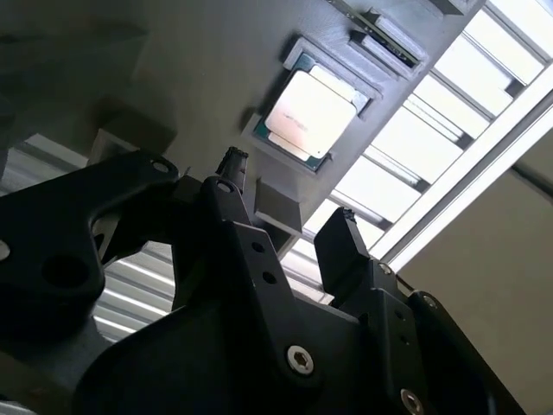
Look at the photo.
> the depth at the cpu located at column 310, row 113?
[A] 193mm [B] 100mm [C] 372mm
[A]
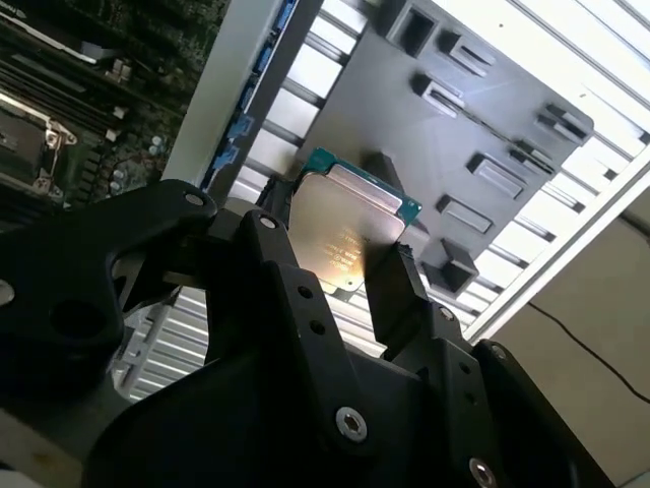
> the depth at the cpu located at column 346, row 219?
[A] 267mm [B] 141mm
[B]
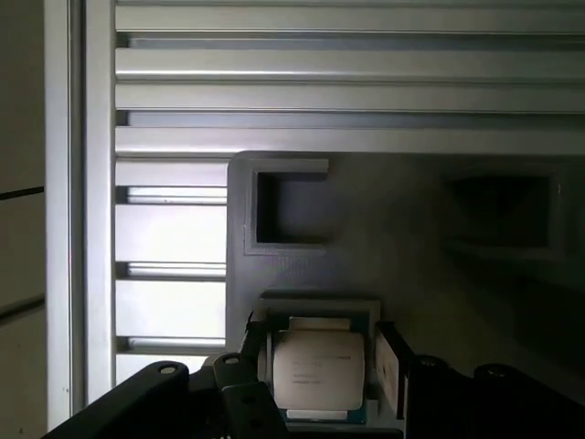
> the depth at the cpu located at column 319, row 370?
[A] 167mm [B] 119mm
[A]
